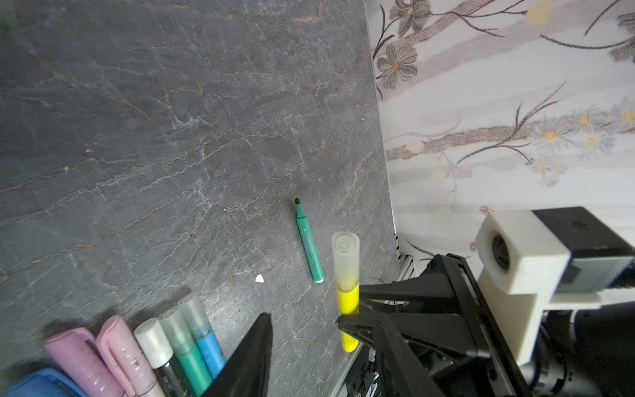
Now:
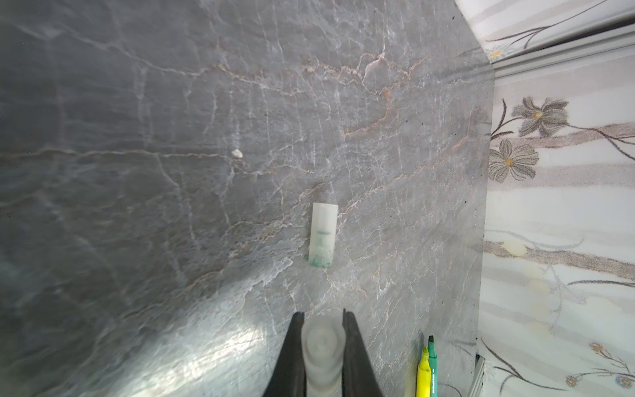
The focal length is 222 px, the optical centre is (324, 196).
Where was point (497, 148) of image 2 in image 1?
[385, 55]
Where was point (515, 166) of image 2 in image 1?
[401, 68]
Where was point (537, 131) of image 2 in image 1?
[411, 28]
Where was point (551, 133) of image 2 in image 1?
[422, 26]
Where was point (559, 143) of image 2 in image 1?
[429, 34]
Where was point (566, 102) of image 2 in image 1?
out of view
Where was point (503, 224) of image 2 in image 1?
[402, 127]
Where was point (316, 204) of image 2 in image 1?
out of view
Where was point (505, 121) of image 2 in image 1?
[386, 26]
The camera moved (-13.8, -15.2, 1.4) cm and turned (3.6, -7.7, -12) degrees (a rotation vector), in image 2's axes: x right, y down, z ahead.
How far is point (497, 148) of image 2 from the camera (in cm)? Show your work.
Match in image 1: (385, 55)
Lens distortion: small, but non-square pixels can throw off triangulation
Depth by eye: about 57.2 cm
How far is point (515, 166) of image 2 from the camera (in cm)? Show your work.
Match in image 1: (401, 68)
Lens distortion: small, but non-square pixels can throw off triangulation
Depth by eye: about 54.9 cm
